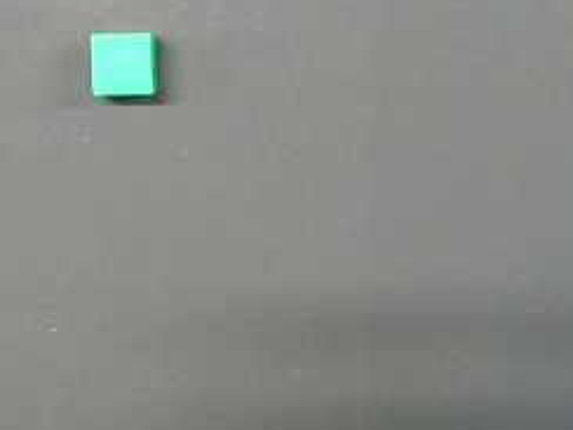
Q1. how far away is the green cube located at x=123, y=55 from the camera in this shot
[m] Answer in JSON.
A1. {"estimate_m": 0.540}

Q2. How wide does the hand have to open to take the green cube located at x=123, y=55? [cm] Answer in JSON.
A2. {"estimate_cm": 3.8}

